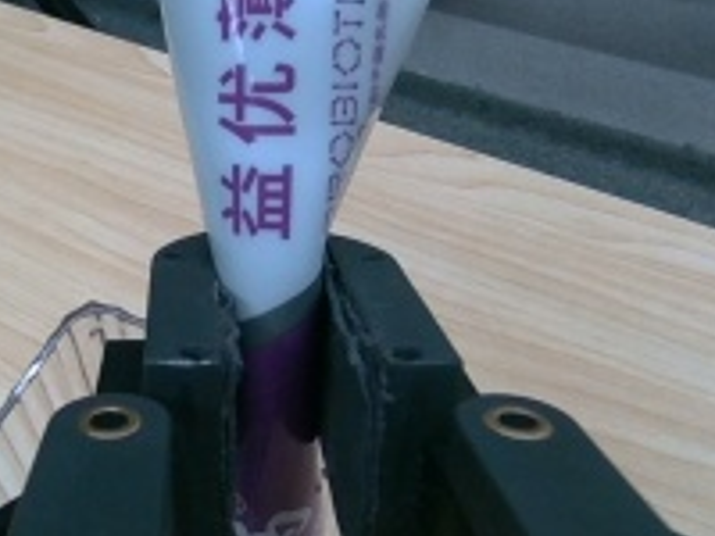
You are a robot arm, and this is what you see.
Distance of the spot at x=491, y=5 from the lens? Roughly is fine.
Its depth is about 62in.
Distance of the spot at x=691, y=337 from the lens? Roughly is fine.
Its depth is about 12in.
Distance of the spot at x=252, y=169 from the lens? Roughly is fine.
Its depth is about 3in.
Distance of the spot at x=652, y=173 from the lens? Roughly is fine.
Its depth is about 51in.
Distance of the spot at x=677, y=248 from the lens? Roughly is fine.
Its depth is about 13in.
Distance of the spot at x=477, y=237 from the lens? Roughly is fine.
Its depth is about 13in.
